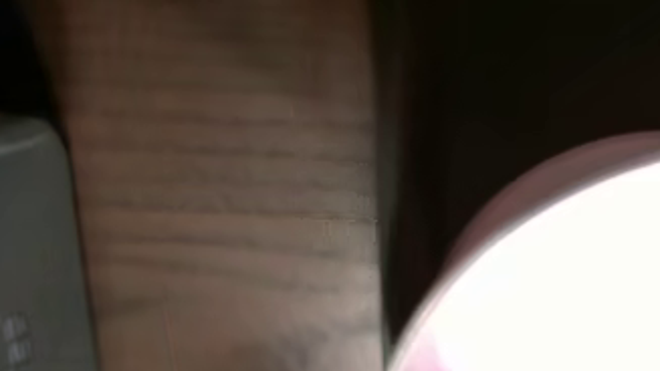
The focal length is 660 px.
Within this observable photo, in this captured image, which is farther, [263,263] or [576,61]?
[263,263]

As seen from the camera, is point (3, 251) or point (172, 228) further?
point (172, 228)

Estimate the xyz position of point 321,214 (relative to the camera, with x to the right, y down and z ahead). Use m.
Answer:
(-0.001, 0.007, 0.152)

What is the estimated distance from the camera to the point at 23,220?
0.462 ft

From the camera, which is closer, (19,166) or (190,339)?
(19,166)

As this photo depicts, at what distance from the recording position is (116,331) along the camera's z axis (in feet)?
0.56

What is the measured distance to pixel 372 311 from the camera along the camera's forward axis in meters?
0.16

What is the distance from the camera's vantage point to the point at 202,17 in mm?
141

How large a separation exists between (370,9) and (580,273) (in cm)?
7.4

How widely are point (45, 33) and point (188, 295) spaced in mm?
65

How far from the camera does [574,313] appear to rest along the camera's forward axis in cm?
14.6

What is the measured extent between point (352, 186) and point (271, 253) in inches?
1.01

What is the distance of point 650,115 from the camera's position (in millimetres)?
133

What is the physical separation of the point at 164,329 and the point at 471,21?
0.342 feet

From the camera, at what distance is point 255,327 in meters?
0.17

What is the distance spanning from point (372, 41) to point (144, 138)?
5.5 cm

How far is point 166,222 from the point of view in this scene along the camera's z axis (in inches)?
6.22

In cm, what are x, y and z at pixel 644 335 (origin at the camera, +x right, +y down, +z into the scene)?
(7.5, 3.6, 14.5)

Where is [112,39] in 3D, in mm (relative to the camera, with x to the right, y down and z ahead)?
(-44, -30, 145)

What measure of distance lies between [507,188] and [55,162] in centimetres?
9.8

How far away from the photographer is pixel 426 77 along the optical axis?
0.453 feet
